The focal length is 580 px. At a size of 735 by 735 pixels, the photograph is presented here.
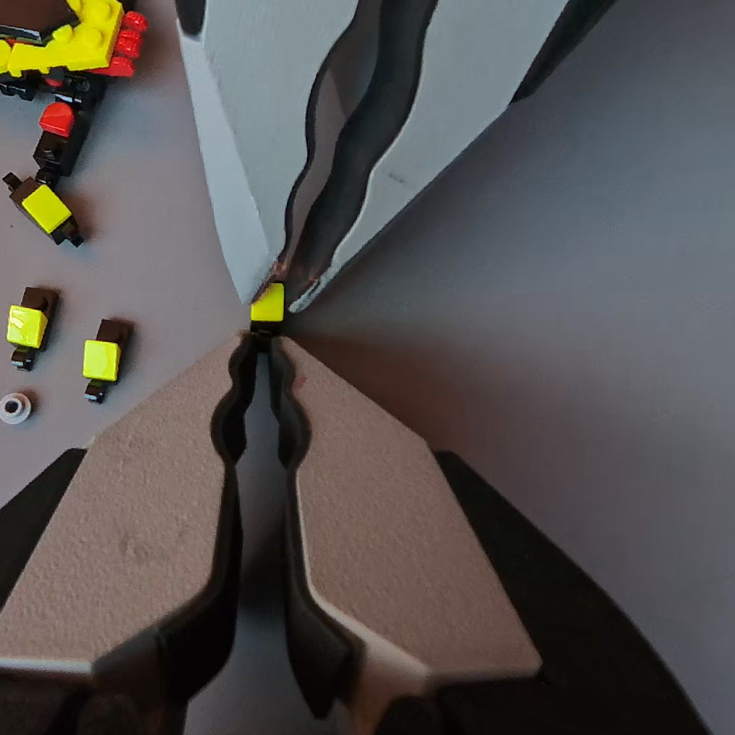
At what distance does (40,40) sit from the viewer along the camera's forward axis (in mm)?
138

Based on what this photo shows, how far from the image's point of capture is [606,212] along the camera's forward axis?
18.8 centimetres

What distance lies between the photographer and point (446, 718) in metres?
0.06

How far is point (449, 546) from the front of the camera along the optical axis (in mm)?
80

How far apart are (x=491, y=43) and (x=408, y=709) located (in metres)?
0.10

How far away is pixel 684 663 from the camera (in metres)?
0.15

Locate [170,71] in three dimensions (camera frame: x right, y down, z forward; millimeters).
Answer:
(-60, -87, 170)

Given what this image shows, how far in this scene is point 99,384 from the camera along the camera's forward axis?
136mm

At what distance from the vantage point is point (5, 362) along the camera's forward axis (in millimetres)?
136

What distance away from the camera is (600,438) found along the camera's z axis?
0.17m

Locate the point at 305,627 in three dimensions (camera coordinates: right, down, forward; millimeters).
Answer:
(-8, 33, 71)

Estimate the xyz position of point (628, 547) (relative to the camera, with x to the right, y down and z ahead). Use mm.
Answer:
(63, 47, 160)

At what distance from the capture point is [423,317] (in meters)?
0.17
